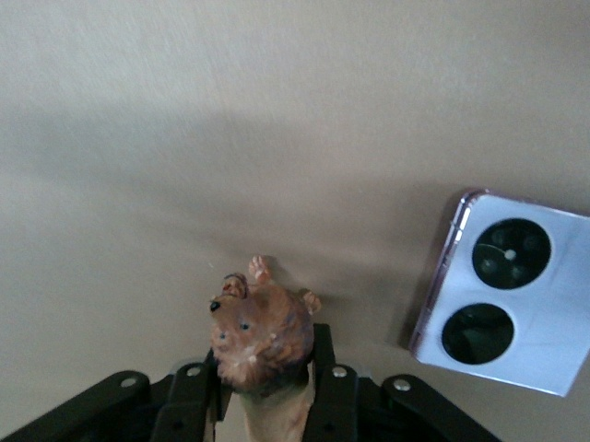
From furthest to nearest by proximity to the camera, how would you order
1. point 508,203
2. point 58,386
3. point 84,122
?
point 58,386, point 84,122, point 508,203

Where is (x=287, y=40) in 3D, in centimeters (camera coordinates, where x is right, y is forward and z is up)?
(-0.5, 15.1, 7.9)

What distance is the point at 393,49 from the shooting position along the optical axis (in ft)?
0.49

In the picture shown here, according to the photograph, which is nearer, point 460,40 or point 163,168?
point 460,40

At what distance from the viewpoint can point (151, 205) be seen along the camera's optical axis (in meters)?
0.17

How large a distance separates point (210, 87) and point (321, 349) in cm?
12.1

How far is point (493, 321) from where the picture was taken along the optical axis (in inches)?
6.21

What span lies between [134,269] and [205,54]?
11.1 centimetres

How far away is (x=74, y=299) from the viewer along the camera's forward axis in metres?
0.19

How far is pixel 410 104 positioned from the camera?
0.504ft

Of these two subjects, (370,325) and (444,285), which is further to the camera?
(370,325)

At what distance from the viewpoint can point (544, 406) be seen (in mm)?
185

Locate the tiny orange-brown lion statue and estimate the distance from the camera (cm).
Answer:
(260, 340), 11.0 cm

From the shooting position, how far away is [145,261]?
183 millimetres

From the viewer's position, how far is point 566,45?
14.3 centimetres

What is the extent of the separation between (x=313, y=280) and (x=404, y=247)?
0.152 ft

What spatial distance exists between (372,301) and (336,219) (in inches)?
1.81

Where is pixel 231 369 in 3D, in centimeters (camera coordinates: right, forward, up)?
(-2.0, 11.0, -4.5)
